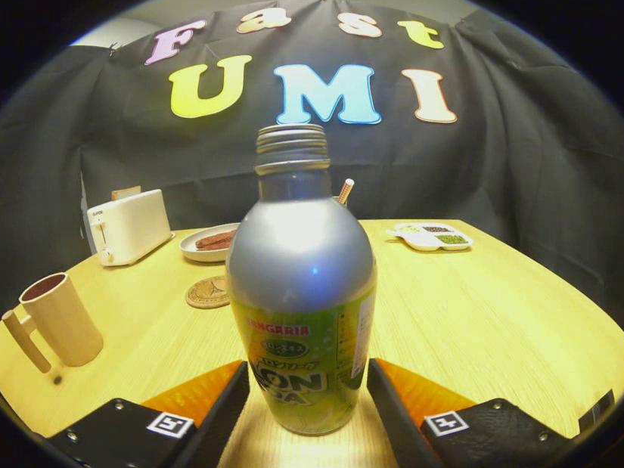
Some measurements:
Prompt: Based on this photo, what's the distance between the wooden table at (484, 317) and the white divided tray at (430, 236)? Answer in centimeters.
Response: ~27.7 cm

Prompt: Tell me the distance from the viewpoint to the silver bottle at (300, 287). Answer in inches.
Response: ~3.4 in

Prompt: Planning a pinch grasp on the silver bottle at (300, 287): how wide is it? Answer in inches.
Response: ~2.3 in

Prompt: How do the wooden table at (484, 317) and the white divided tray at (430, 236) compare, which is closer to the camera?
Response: the wooden table

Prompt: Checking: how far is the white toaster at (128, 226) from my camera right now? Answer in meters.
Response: ~0.462 m

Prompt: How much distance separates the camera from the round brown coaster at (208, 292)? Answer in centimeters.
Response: ~33.5 cm

